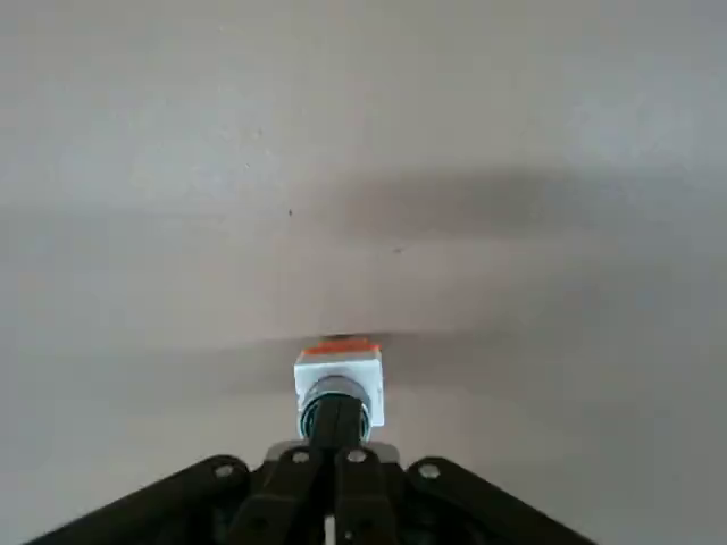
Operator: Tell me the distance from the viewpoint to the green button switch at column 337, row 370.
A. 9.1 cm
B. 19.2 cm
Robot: B
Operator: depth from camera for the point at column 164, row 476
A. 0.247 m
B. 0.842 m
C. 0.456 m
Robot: A
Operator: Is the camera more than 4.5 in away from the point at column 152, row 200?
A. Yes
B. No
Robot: A
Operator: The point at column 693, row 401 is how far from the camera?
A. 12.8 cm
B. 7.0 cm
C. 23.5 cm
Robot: C
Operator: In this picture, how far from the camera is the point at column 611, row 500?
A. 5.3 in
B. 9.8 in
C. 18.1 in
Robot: B
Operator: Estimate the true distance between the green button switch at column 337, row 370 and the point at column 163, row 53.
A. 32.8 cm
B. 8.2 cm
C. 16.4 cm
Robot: C
